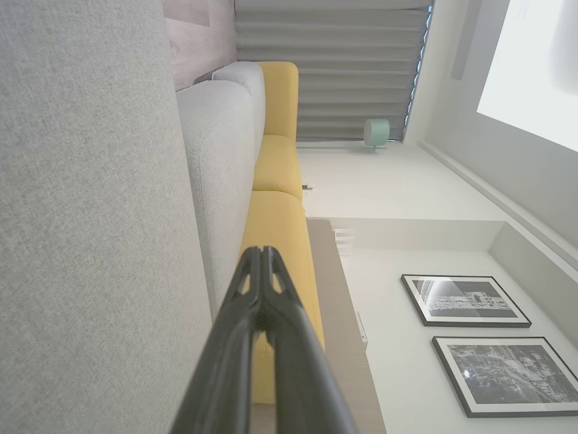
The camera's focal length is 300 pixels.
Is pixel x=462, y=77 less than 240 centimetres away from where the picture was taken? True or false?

False.

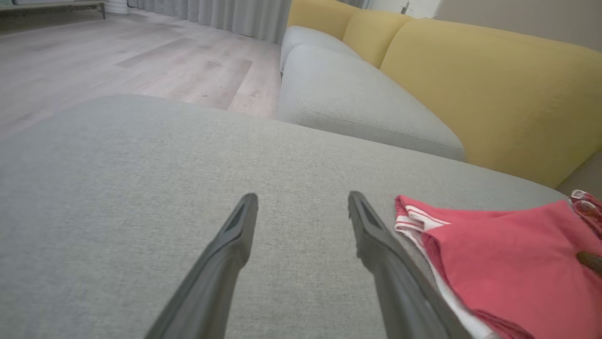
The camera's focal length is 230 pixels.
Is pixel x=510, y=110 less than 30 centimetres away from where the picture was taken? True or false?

False.

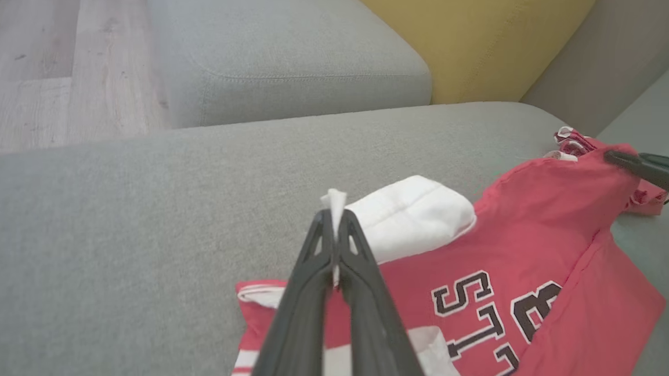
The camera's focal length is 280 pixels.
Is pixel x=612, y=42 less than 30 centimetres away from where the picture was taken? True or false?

False.

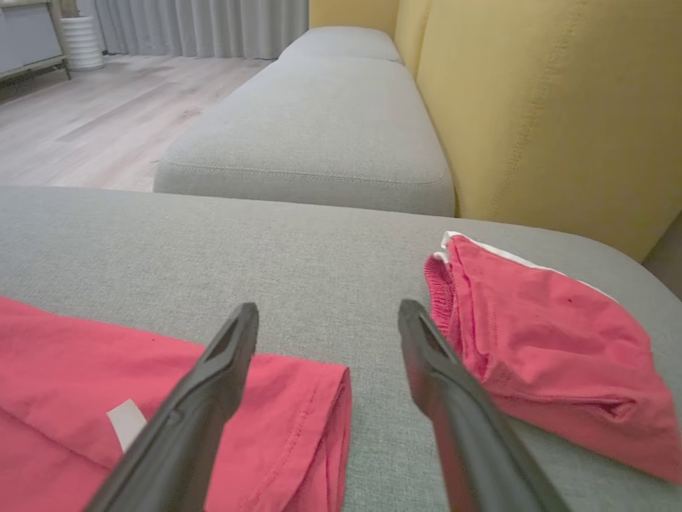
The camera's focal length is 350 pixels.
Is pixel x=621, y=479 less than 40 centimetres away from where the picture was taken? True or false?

True.

